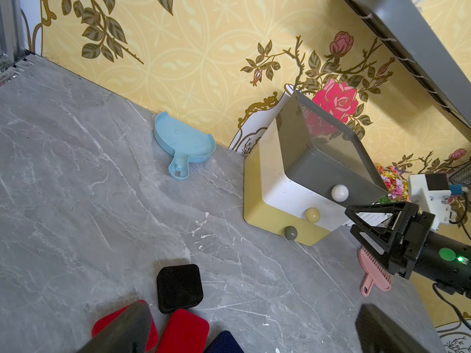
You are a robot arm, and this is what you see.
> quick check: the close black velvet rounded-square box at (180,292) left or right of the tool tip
left
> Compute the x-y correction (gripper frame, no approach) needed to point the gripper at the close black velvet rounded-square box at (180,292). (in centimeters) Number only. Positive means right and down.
-9.6, 16.9
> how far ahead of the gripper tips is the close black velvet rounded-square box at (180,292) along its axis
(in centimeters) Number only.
15.2
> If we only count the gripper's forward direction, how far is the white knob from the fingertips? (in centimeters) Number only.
28.2
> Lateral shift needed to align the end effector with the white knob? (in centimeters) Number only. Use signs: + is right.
15.9
